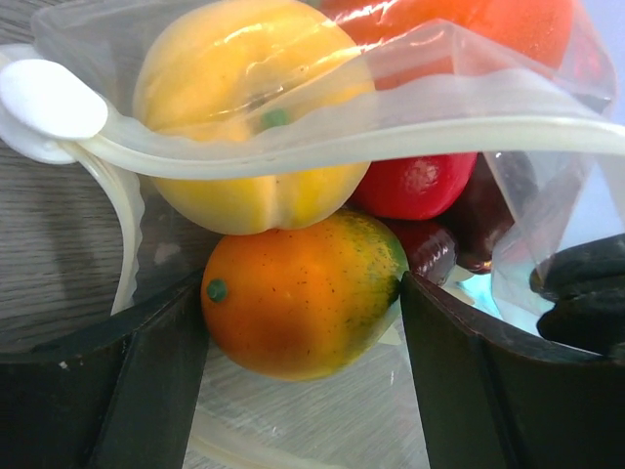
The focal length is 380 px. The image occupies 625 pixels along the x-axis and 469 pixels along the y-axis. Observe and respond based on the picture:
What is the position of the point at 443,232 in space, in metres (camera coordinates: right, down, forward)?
(0.059, -0.002, 0.171)

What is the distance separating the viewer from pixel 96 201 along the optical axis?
0.123 m

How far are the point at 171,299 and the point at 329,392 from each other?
129 millimetres

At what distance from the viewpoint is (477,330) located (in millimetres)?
88

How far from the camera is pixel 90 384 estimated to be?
0.214 feet

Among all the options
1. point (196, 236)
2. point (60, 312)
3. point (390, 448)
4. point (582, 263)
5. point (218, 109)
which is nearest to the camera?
point (582, 263)

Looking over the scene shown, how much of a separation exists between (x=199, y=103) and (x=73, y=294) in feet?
0.245

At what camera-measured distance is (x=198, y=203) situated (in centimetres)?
9.6

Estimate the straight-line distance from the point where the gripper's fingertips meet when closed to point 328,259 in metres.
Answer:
0.030

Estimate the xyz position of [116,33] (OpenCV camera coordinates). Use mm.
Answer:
(-66, -68, 127)

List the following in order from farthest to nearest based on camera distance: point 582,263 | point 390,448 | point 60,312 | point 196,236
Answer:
point 390,448 → point 196,236 → point 60,312 → point 582,263

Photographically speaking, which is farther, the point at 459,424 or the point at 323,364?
the point at 323,364

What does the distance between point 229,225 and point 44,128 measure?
0.149 ft

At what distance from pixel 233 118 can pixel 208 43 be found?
0.017m

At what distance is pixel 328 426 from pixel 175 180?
0.551ft

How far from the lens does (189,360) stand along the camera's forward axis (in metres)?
0.118

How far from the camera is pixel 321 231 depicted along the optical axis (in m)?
0.126

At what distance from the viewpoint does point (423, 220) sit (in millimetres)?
165

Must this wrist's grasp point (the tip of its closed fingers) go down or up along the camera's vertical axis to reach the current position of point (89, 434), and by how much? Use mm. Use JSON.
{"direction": "down", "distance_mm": 18}

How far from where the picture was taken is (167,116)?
0.085 metres

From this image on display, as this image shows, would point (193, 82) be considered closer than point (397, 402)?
Yes

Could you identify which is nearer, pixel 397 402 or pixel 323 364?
pixel 323 364

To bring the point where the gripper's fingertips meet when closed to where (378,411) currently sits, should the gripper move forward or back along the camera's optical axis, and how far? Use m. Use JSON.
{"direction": "forward", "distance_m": 0.096}

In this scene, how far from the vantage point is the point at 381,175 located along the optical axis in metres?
0.153

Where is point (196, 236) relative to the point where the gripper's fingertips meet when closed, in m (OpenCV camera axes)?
(-0.043, -0.017, 0.002)

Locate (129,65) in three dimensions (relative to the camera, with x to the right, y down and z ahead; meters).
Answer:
(-0.062, -0.058, 0.129)

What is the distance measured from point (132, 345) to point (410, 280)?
0.090 meters
